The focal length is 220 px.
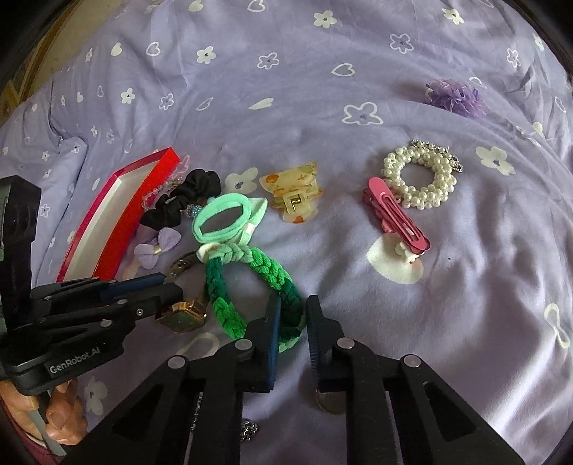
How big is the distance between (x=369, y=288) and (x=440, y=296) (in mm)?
42

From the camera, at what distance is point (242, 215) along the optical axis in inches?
5.95

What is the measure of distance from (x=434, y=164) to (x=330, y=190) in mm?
86

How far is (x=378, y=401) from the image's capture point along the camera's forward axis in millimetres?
48

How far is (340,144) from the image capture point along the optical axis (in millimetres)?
175

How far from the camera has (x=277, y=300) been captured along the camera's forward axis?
114mm

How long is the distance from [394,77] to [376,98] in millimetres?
83

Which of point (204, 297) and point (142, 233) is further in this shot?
point (142, 233)

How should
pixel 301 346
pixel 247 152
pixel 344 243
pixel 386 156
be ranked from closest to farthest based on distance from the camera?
pixel 301 346 → pixel 344 243 → pixel 386 156 → pixel 247 152

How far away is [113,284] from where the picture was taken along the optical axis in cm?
12.5

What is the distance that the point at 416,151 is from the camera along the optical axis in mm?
142

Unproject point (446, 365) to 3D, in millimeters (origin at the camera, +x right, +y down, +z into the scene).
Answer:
(76, 59, 76)

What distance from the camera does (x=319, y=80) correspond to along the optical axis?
0.838 ft

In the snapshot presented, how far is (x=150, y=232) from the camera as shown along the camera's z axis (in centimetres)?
21.0

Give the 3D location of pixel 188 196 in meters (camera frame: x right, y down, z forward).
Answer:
(-0.087, -0.041, 0.169)

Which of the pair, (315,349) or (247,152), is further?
(247,152)

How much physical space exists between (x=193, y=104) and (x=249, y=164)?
281 millimetres
